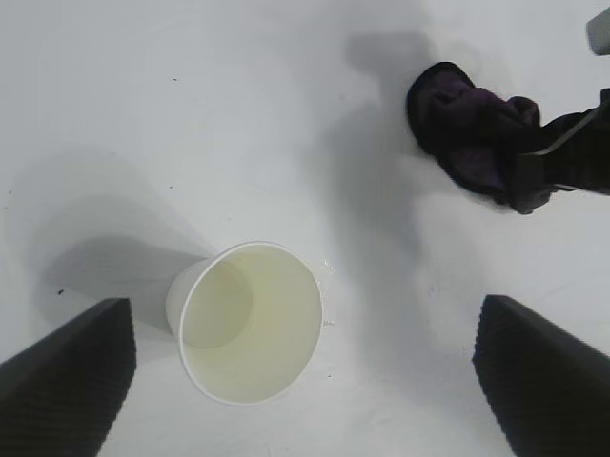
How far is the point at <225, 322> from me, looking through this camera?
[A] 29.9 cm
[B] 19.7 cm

[A] 29.9 cm

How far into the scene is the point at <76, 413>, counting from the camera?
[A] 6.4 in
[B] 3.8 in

[B] 3.8 in

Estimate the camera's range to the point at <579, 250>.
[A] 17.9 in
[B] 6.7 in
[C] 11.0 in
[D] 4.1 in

[A] 17.9 in

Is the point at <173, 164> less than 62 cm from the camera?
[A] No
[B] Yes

[B] Yes

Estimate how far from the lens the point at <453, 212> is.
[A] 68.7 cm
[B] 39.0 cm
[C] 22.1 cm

[B] 39.0 cm

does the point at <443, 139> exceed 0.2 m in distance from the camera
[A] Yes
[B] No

[A] Yes

